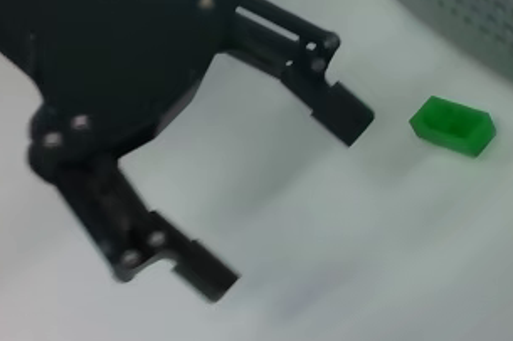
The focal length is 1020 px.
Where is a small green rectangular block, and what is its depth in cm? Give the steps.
Pixel: (454, 125)
Opposite edges: (445, 147), (460, 104)
Span in pixels = √((460 - 445)² + (147 - 104)²) = 46 px
Actual span ≈ 1.8 cm
Distance from the camera = focal length · actual span / span in pixels = 1020 · 1.8 / 46 = 39.9 cm
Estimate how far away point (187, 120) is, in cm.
49.2
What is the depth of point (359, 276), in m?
0.373
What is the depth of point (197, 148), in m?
0.472
